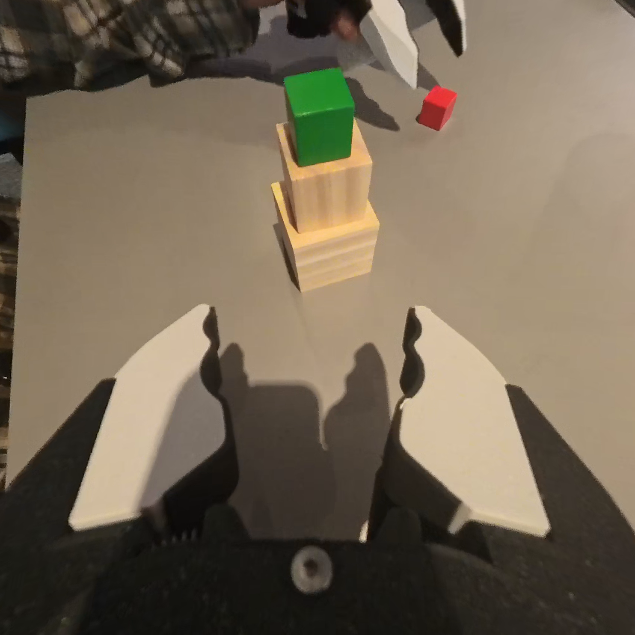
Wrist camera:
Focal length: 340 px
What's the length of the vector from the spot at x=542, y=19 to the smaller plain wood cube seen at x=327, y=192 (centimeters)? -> 36 centimeters
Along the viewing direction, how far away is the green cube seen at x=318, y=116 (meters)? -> 0.14 meters
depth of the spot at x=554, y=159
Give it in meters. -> 0.28 meters
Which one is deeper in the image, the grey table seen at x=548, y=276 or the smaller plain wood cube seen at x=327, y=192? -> The grey table
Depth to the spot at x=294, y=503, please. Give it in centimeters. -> 18 centimeters
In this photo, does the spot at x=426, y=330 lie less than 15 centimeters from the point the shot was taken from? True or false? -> True
